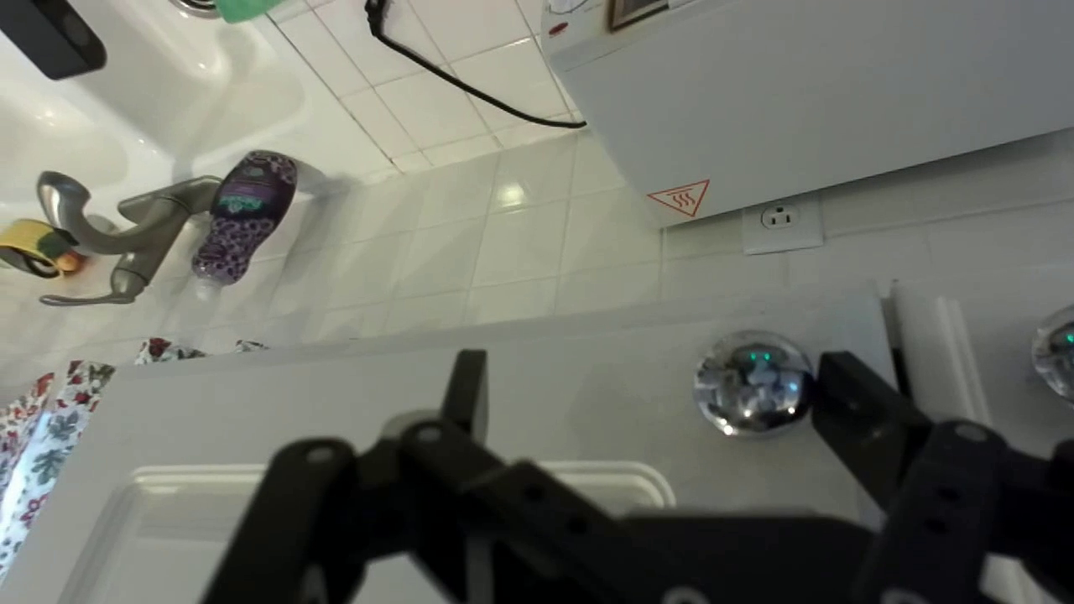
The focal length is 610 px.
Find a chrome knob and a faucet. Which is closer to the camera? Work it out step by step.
Chrome knob: pixel (754, 381), depth ≈ 17.0 cm
Faucet: pixel (147, 244), depth ≈ 97.3 cm
Comparison: 17.0 < 97.3
Closer to the camera: chrome knob
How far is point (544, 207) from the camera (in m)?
0.746
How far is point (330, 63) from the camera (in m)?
0.756
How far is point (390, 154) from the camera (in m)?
0.879
